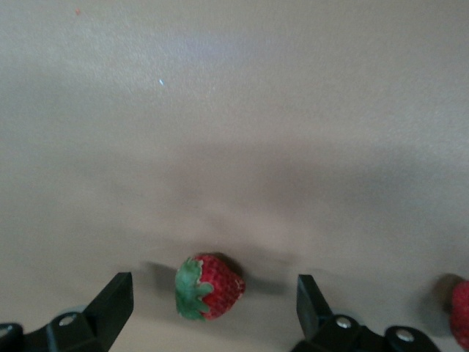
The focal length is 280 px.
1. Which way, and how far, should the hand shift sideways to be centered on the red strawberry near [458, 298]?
Close to 12.5 cm to the right.
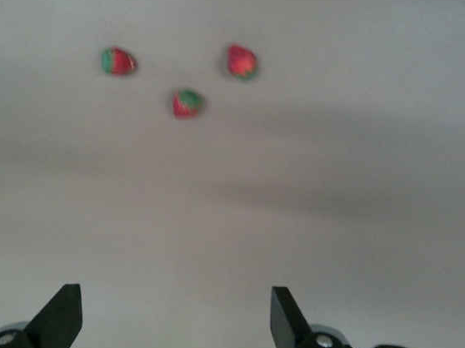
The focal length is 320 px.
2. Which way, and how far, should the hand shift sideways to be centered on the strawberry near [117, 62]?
Close to 7.7 cm to the left.
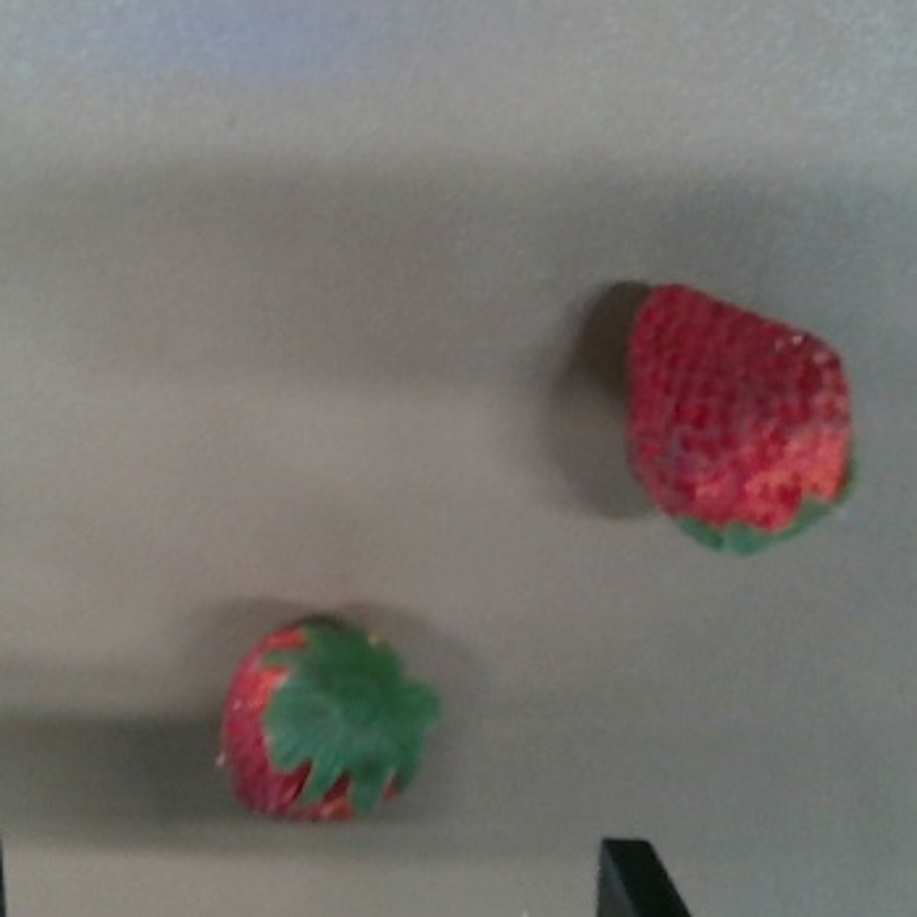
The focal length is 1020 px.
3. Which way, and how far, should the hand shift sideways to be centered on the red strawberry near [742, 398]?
Close to 6.0 cm to the right.
